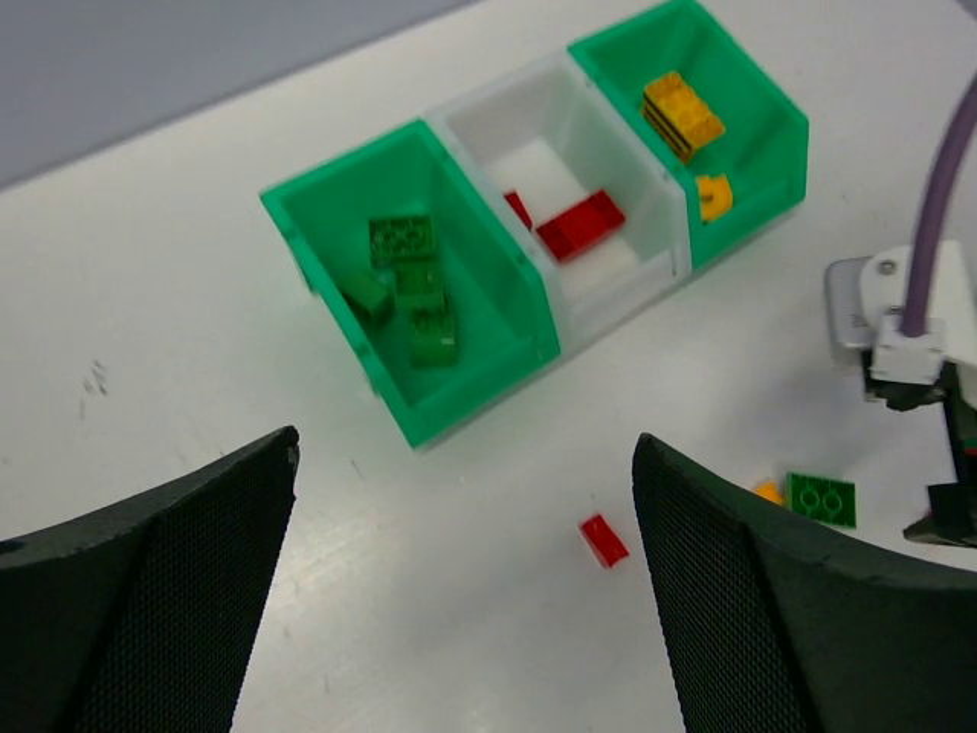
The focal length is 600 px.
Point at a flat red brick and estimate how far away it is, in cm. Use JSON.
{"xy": [603, 539], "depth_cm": 39.1}
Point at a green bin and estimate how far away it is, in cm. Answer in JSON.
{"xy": [764, 92], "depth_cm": 43.7}
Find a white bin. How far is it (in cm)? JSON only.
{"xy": [490, 113], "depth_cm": 42.6}
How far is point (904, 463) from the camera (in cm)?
43.8
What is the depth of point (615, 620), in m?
0.39
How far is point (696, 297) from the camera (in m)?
0.47
